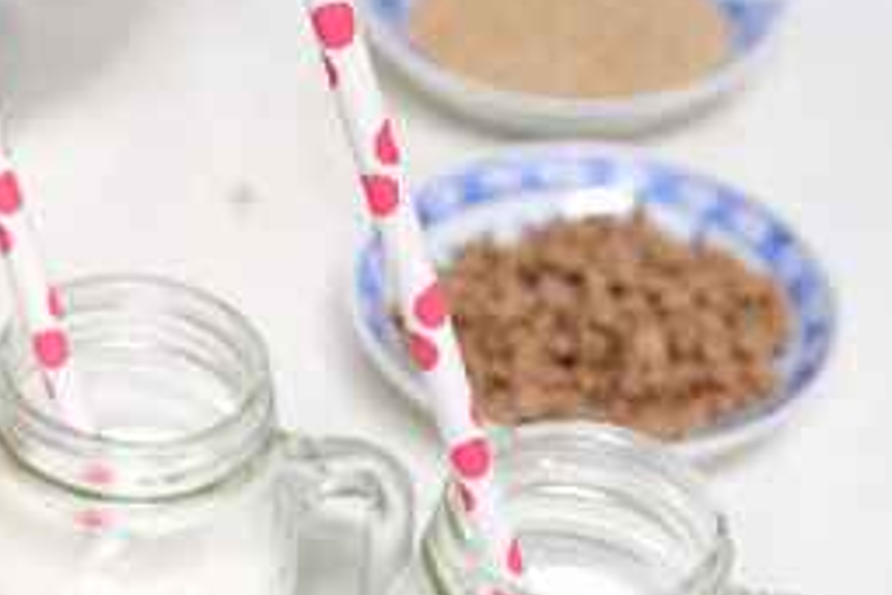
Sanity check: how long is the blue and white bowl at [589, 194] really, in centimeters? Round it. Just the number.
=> 11
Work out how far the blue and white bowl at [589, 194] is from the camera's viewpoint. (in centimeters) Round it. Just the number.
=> 101
